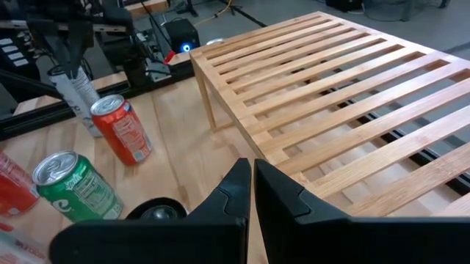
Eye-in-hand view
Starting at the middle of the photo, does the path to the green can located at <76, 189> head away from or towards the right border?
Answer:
Away from.
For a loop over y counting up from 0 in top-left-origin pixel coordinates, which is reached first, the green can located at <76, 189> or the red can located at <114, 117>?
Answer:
The red can.
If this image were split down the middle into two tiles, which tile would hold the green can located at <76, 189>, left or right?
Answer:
Left.
